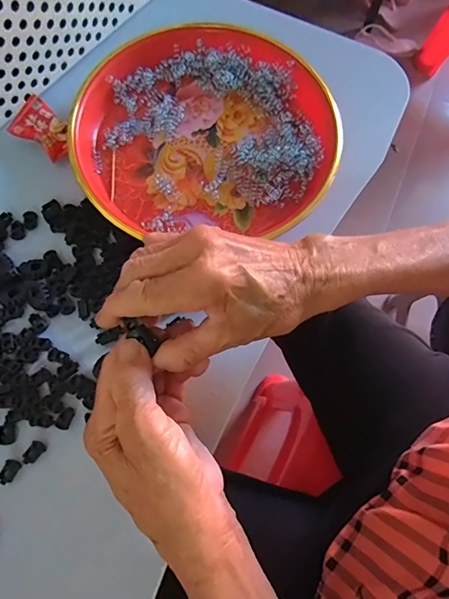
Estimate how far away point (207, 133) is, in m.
0.348
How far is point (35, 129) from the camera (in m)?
0.355
